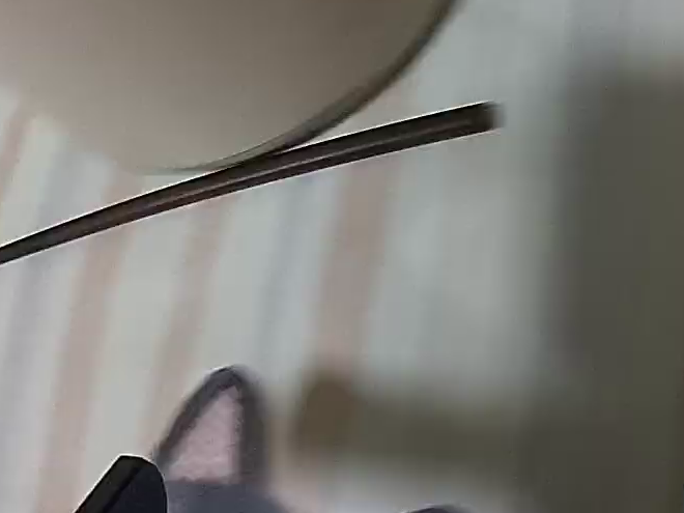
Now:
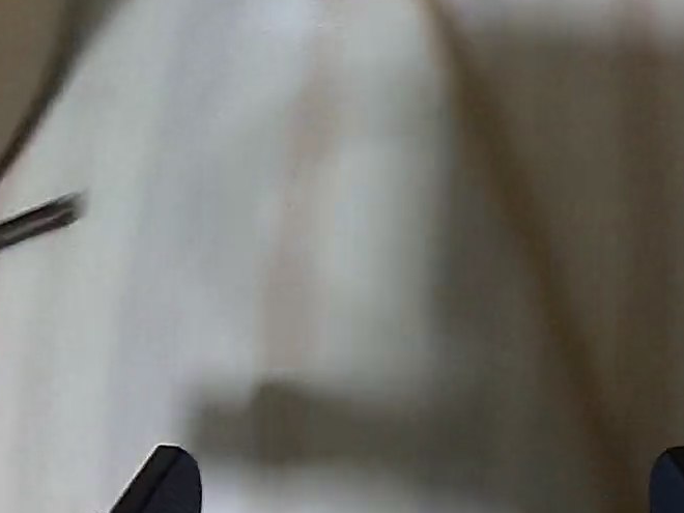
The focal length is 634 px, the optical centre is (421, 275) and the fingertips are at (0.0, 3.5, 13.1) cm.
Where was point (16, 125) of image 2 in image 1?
[407, 46]
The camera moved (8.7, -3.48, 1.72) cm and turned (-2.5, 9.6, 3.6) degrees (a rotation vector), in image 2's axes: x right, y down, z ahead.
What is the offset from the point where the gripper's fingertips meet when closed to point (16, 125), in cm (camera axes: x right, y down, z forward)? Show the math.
Same point in image 1: (407, 46)
Lens distortion: too large to triangulate
Estimated depth ≈ 16.1 cm
Right of the camera ≈ -12.4 cm
Down from the camera ≈ -4.6 cm
Offset = (right, down, depth) - fingertips = (-12.4, -4.6, 16.1) - (0.0, 3.5, 13.1) = (-12.4, -8.1, 3.0) cm
Between the fingers? no
